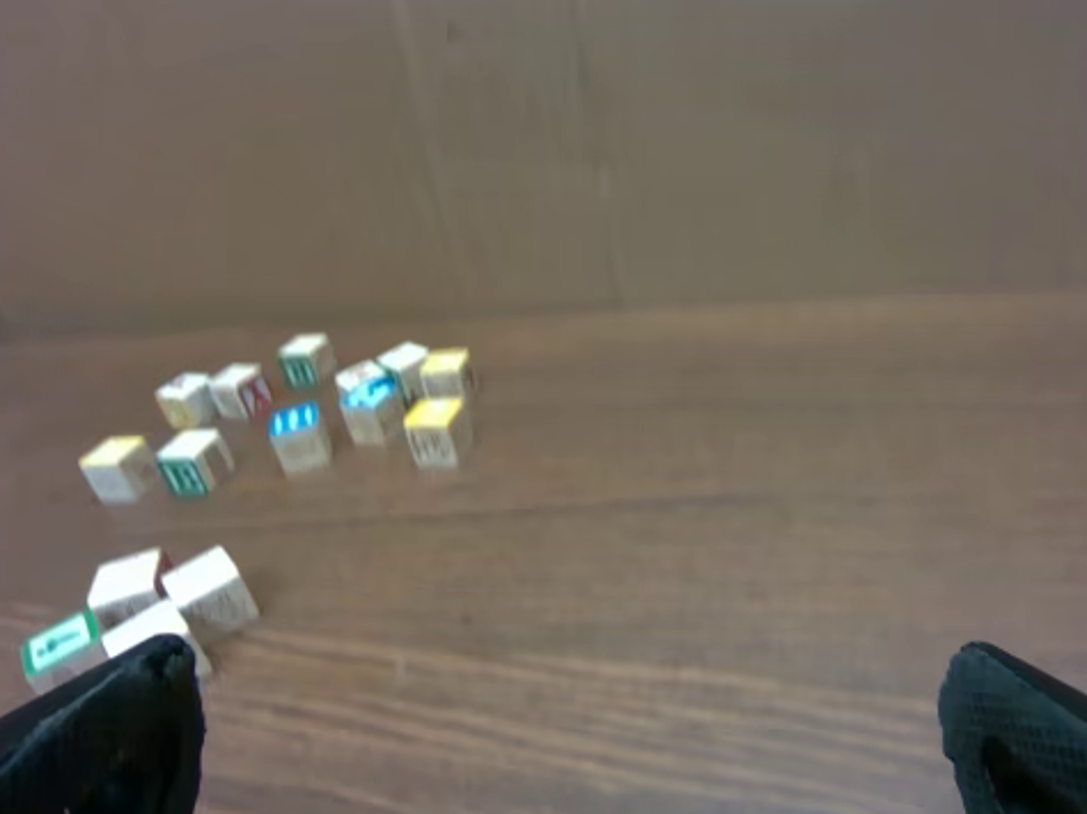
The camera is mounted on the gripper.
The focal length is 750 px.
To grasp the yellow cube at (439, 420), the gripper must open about 39 mm.
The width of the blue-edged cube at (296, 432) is 35 mm.
